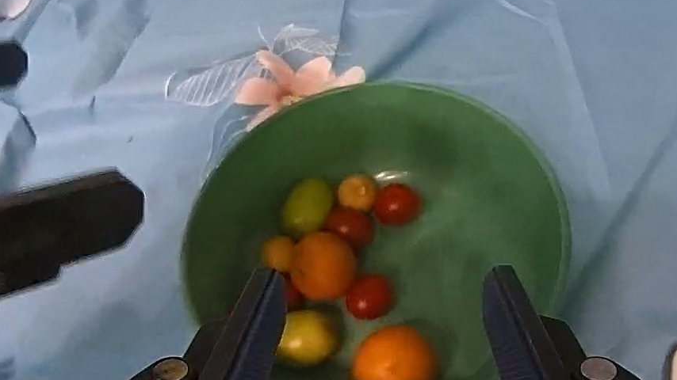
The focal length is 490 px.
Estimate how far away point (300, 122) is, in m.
0.309
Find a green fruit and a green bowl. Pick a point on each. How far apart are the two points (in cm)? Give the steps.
Green fruit: at (309, 203), depth ≈ 31.6 cm
Green bowl: at (494, 207), depth ≈ 30.3 cm
Gap across the image ≈ 11.9 cm
Depth gap = 31.6 - 30.3 = 1.3 cm
Distance = √(gap across the image² + depth gap²) = √(11.9² + 1.3²) = 12.0 cm
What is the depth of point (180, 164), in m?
0.385
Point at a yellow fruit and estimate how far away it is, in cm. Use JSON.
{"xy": [309, 339], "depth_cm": 26.0}
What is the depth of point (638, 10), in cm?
45.8
